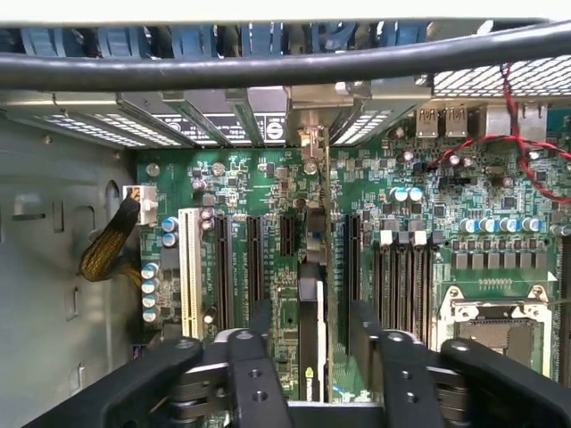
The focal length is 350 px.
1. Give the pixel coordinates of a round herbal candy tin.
not in view
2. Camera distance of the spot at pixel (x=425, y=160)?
8.8 in
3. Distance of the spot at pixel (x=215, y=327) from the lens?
8.9 in
